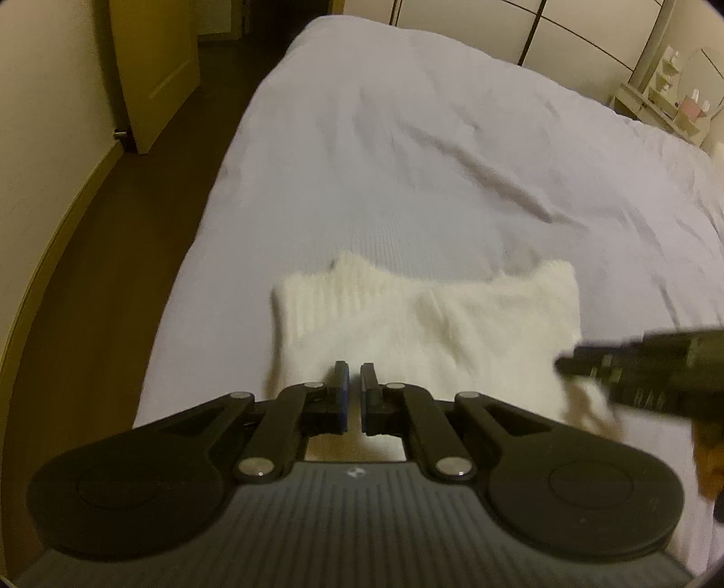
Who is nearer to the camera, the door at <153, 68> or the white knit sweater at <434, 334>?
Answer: the white knit sweater
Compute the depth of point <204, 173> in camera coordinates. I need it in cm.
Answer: 103.3 cm
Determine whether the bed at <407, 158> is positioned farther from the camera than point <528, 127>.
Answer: no
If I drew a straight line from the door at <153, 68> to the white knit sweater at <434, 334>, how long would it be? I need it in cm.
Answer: 136.3 cm
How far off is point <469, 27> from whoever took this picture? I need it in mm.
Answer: 1186 mm
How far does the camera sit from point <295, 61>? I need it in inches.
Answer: 15.0 in
